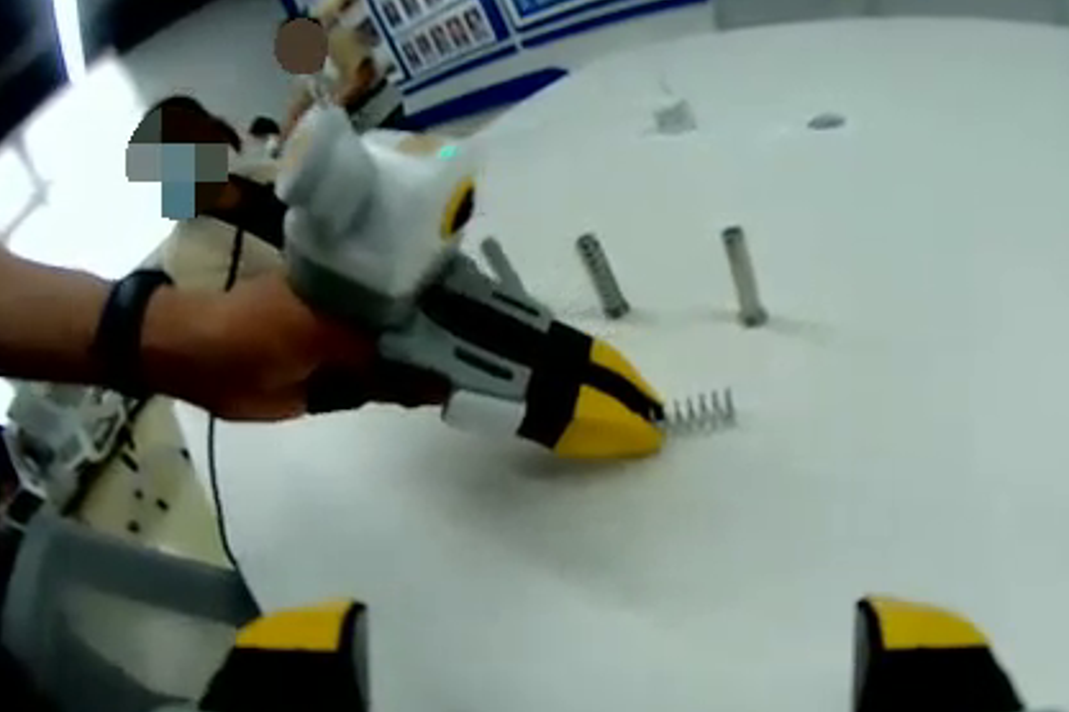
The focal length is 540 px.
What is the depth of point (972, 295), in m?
0.25
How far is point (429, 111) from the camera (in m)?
3.39
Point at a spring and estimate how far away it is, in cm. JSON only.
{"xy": [698, 413], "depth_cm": 26.0}
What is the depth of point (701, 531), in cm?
21.3
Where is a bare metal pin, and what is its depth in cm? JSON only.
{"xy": [596, 265], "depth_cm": 31.8}
